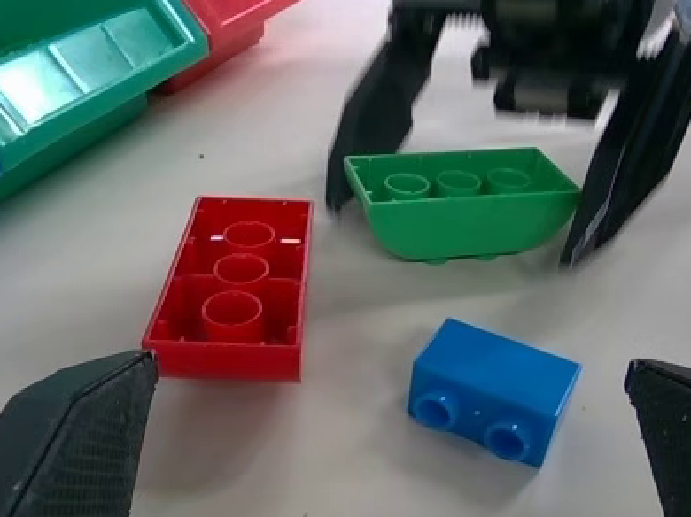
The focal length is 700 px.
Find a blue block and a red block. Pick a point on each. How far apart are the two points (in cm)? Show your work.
Blue block: pixel (493, 390), depth ≈ 14.2 cm
Red block: pixel (225, 323), depth ≈ 15.4 cm
Gap in the image plane ≈ 5.8 cm
Depth gap = 15.4 - 14.2 = 1.2 cm
Distance = √(gap in the image plane² + depth gap²) = √(5.8² + 1.2²) = 5.9 cm
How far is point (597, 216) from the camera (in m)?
0.187
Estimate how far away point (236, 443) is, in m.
0.149
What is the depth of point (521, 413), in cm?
14.0
